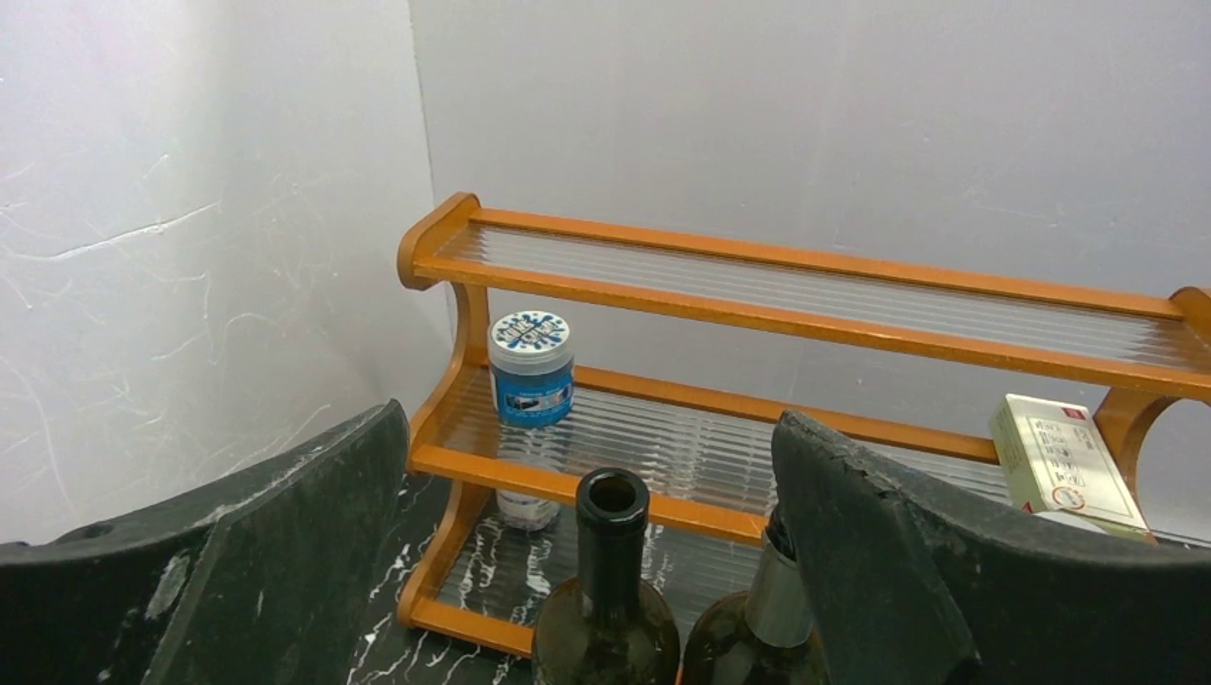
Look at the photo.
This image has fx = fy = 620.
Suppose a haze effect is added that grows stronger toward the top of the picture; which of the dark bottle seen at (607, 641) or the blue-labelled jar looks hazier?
The blue-labelled jar
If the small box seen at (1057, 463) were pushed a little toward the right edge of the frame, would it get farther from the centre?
Yes
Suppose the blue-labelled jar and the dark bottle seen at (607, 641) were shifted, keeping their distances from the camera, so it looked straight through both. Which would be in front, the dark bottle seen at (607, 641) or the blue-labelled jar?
The dark bottle
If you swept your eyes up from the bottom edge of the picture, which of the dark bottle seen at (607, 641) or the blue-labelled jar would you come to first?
The dark bottle
